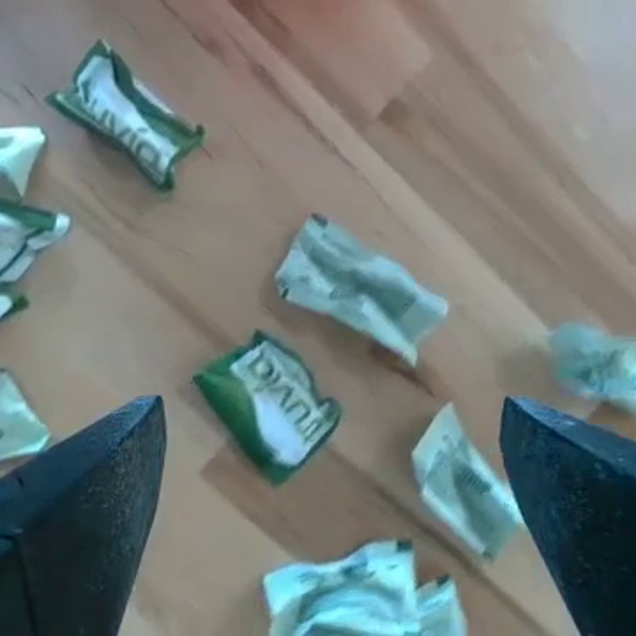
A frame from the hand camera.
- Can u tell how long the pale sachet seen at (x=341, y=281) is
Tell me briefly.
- close to 5.9 centimetres
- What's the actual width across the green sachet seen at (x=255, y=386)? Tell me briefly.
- Somewhere near 4.8 centimetres.
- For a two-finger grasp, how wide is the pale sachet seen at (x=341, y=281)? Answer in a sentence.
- I'd estimate 2.8 centimetres.
